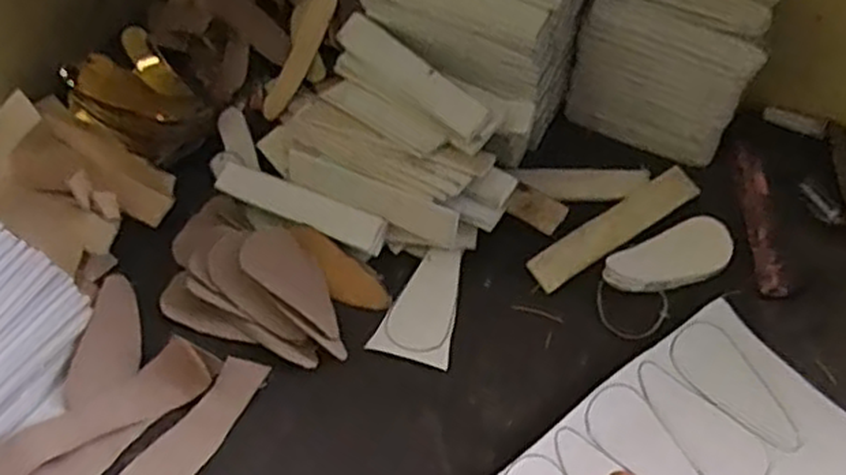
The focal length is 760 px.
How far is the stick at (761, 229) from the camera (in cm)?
42.3
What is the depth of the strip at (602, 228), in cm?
41.9
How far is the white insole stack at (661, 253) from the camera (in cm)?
40.1
